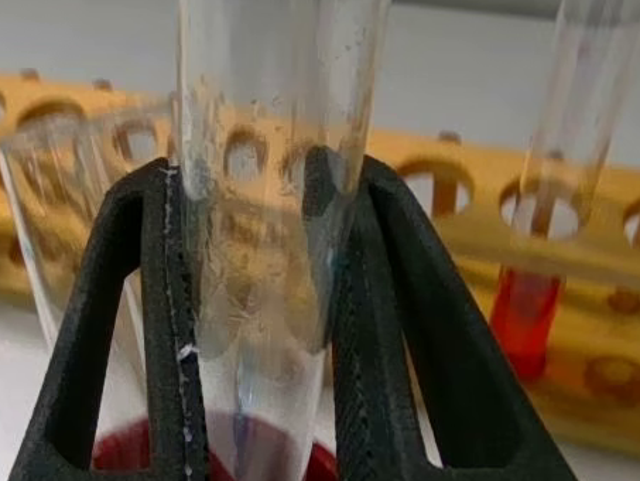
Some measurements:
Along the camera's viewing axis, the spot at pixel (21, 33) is 461mm out.
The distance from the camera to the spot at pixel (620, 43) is 199mm.
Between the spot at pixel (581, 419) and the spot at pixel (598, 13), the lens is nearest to the spot at pixel (598, 13).
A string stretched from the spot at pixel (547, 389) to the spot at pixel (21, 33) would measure 318mm.
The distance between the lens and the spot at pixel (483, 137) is 393mm.
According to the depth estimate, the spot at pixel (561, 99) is 215mm from the camera.
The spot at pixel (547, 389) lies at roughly 296mm from the camera.
